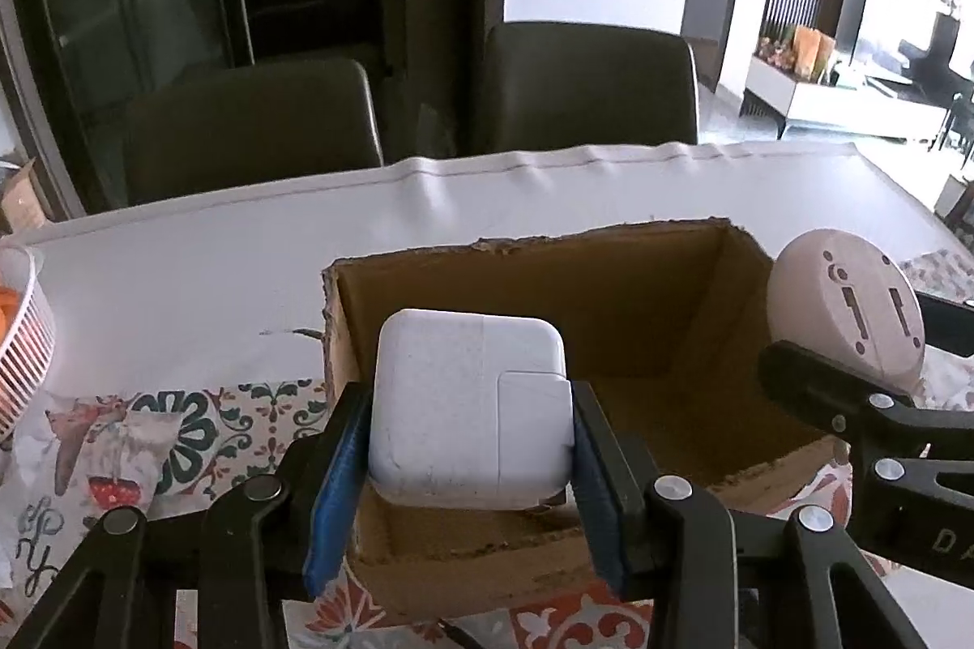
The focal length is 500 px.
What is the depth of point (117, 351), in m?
0.373
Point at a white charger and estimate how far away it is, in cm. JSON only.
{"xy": [473, 425], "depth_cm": 10.0}
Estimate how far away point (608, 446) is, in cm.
8.9
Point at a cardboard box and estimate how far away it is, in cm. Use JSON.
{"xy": [658, 308], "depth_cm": 28.8}
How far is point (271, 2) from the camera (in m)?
1.363
